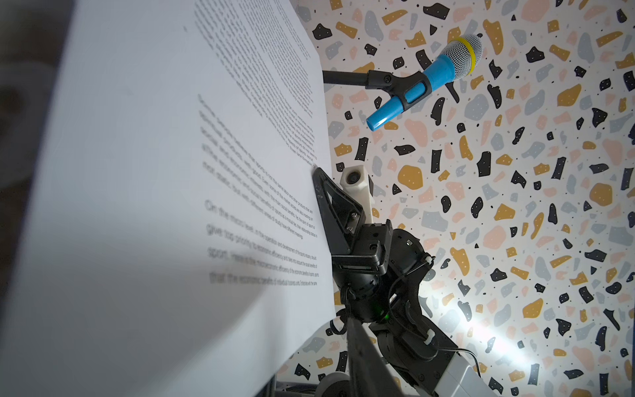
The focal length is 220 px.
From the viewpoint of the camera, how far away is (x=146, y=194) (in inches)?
2.27

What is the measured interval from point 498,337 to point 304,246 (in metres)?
0.717

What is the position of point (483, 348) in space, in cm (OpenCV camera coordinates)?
(45.4, 34.6, 58.6)

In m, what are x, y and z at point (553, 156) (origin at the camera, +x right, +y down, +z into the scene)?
(0.601, -0.124, 0.552)

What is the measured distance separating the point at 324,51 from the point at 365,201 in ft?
1.286

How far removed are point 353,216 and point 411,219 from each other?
374 millimetres

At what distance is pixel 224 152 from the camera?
9.0 centimetres

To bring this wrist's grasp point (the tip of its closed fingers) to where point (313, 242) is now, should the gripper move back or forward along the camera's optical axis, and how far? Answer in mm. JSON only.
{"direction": "forward", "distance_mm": 85}

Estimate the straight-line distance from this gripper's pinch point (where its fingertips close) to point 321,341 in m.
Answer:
0.520

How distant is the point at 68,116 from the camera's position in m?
0.047

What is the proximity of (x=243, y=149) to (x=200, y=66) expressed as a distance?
34 mm

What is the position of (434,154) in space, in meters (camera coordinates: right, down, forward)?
(0.297, -0.123, 0.539)

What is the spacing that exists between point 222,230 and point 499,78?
71.3 centimetres

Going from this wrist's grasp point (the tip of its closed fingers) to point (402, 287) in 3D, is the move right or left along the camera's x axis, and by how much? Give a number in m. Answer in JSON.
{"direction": "right", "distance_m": 0.115}

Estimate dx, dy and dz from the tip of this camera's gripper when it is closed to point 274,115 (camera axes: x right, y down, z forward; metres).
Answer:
(-0.026, -0.109, 0.054)

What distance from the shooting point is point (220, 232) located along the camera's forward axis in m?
0.079

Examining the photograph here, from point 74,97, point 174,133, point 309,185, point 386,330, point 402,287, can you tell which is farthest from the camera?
point 402,287

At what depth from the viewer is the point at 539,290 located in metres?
0.582

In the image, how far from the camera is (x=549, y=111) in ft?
1.757

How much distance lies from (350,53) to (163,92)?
54.6 cm

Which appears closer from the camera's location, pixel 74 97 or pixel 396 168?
pixel 74 97

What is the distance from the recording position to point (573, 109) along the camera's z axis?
536 mm

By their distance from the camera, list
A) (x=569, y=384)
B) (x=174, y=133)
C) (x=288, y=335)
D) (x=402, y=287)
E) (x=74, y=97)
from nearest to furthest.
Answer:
(x=74, y=97), (x=174, y=133), (x=288, y=335), (x=402, y=287), (x=569, y=384)

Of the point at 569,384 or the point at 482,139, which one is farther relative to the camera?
the point at 569,384

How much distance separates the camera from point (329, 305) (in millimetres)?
199

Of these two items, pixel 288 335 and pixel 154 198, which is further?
pixel 288 335

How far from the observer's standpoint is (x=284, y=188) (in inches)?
5.68
